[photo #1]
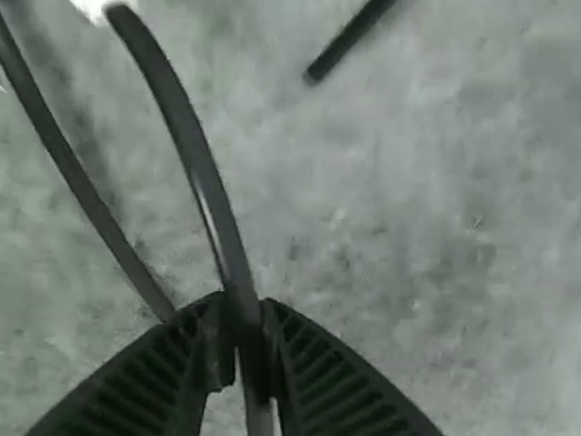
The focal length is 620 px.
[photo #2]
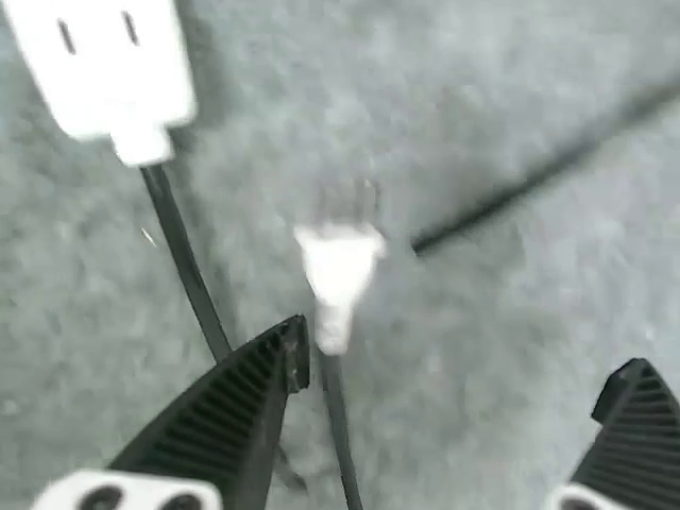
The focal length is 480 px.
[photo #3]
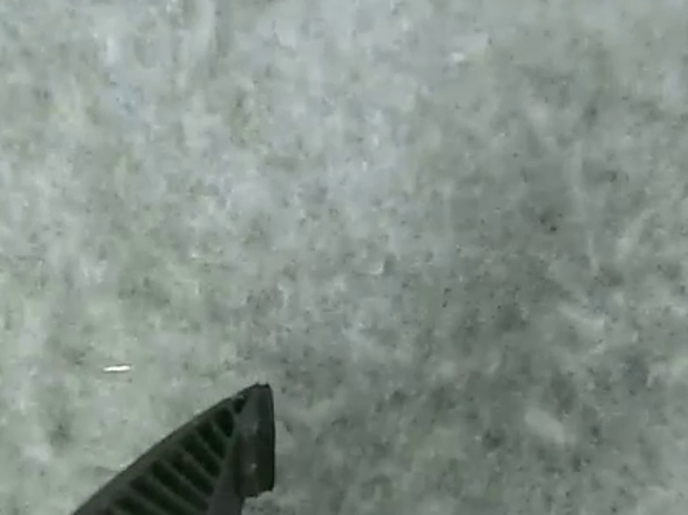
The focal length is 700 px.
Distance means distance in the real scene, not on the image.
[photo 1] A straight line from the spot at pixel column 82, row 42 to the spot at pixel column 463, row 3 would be 10 cm long.
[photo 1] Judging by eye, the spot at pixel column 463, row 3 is 18 cm from the camera.
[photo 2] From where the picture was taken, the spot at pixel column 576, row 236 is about 18 cm away.
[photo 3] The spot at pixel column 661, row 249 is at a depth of 15 cm.
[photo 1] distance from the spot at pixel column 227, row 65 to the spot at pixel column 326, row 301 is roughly 8 cm
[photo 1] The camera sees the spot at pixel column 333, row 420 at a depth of 10 cm.
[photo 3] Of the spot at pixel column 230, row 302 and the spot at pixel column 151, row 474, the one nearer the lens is the spot at pixel column 151, row 474.
